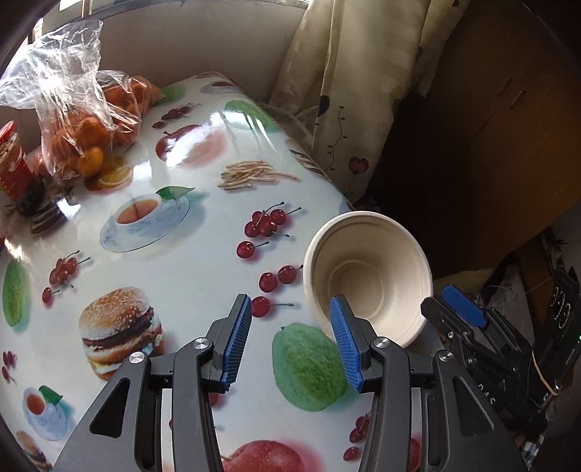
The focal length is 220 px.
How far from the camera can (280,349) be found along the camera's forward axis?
0.607 ft

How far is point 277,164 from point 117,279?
22.8 centimetres

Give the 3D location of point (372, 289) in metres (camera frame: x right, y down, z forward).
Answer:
(0.088, 0.048, 0.222)

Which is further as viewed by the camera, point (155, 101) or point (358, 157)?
point (358, 157)

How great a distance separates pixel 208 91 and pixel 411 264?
419mm

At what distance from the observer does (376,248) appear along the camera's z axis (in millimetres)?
219

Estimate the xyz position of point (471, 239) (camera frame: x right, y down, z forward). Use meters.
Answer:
(0.675, -0.019, 0.621)

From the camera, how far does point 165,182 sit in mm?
228

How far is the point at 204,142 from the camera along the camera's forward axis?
266 millimetres

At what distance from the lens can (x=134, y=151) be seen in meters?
0.236

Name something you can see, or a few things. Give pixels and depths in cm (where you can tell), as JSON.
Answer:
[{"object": "fruit-print table", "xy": [189, 254], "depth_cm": 20.1}, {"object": "curtain", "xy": [338, 84], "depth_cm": 31.1}, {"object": "beige paper bowl", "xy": [369, 276], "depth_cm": 22.7}, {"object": "red jar", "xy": [13, 163]}, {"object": "wooden cabinet", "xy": [508, 127]}]

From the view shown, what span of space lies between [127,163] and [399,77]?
451mm

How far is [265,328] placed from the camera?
0.190 m

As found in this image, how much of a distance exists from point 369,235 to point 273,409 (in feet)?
0.619

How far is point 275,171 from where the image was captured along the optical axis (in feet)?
0.871

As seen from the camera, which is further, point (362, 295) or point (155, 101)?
point (155, 101)

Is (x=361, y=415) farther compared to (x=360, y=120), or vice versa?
(x=360, y=120)

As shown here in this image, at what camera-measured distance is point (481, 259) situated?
2.013 ft
